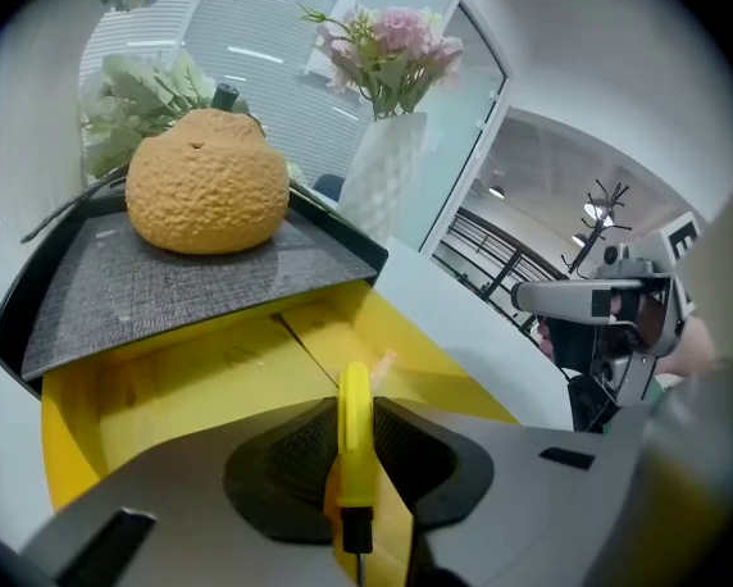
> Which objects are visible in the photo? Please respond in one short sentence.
A yellow drawer, a bumpy orange fruit-like object, a white vase of flowers, green leaves, a coat stand and a yellow-handled tool are visible.
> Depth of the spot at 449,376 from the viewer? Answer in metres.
0.121 meters.
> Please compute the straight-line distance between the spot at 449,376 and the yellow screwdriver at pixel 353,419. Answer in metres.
0.070 meters.
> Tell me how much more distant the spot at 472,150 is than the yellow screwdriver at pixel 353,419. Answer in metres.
1.309 meters.
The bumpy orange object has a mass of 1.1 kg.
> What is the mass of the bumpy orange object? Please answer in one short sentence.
The bumpy orange object has a mass of 1.1 kg.
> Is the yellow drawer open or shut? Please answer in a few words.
It is open.
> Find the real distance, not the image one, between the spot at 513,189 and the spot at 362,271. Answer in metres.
5.330 meters.
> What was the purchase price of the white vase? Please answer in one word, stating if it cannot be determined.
Unknown
